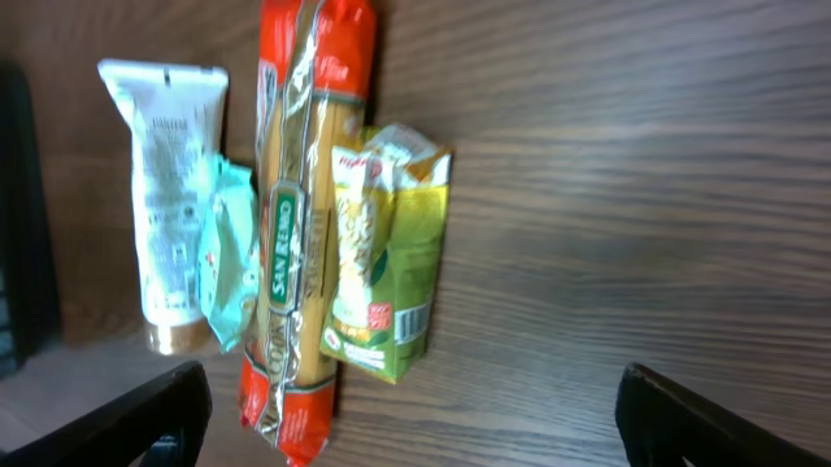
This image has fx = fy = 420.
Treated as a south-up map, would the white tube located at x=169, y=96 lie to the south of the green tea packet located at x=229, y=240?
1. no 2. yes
2. yes
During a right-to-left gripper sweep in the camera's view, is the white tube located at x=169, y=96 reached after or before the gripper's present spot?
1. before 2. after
2. after
